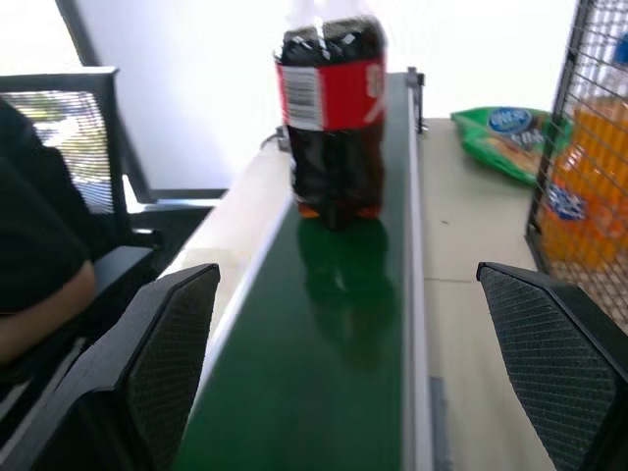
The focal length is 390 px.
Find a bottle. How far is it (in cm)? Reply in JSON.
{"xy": [330, 61], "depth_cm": 19.9}
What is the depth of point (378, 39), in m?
0.205
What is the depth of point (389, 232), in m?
0.237
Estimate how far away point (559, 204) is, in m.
0.274
